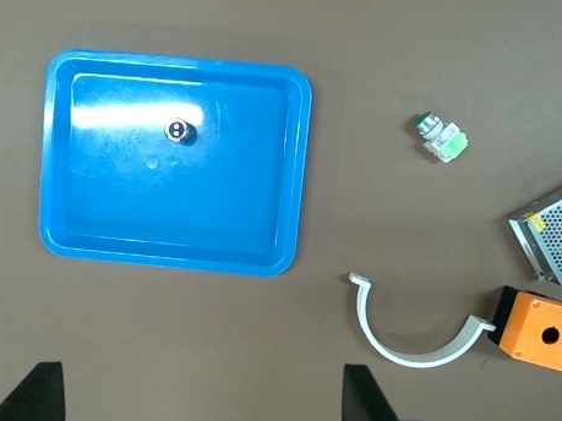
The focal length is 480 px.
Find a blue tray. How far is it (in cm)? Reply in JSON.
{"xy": [70, 219], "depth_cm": 63.8}
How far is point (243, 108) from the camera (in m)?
0.613
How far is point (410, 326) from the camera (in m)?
0.636
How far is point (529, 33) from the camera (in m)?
0.590
